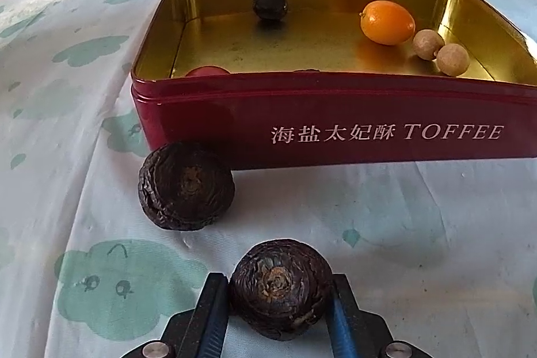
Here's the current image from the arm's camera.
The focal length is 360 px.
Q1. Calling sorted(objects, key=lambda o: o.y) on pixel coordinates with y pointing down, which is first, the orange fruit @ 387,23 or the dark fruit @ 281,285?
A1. the orange fruit

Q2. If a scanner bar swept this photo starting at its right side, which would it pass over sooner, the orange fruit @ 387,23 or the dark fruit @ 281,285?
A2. the orange fruit

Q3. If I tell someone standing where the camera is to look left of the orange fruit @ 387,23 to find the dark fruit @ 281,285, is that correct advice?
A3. yes

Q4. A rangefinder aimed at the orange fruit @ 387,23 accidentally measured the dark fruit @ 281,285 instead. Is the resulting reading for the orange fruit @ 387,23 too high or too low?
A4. too low

